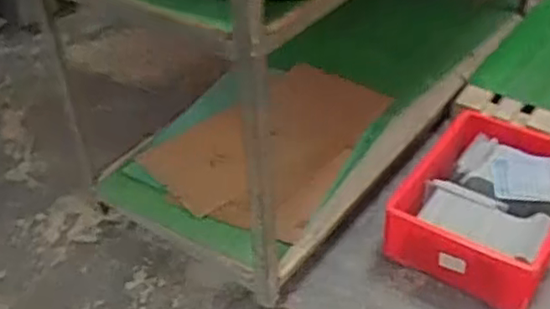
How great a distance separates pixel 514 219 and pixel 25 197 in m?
1.22

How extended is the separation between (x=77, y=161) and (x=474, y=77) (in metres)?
1.18

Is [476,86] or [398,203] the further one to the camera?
[476,86]

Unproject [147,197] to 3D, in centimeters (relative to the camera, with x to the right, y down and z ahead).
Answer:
(-30.3, 10.2, 153.9)

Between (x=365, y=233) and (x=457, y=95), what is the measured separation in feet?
1.86

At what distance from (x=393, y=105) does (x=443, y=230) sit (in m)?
0.66

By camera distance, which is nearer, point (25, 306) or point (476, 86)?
point (25, 306)

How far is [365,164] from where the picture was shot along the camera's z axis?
176.3cm

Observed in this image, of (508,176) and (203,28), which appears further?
(508,176)

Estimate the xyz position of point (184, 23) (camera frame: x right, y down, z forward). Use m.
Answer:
(-0.144, -0.209, 1.028)

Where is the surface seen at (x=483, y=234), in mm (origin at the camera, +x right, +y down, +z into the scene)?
(465, 178, 1463)

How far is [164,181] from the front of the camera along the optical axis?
1661 millimetres

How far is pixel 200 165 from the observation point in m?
1.62

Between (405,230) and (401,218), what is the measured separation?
2.8cm

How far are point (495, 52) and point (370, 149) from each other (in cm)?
64.7

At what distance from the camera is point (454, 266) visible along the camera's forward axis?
149.5cm

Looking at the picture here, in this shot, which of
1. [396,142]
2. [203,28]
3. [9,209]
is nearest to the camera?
[203,28]

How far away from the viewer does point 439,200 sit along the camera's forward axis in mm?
1558

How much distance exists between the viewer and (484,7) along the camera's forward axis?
2584mm

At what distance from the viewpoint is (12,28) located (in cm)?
198.6

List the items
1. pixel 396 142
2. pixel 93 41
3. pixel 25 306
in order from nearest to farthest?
pixel 25 306, pixel 396 142, pixel 93 41

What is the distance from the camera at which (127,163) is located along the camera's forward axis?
159.3cm

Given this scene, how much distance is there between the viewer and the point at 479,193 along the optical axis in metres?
1.60
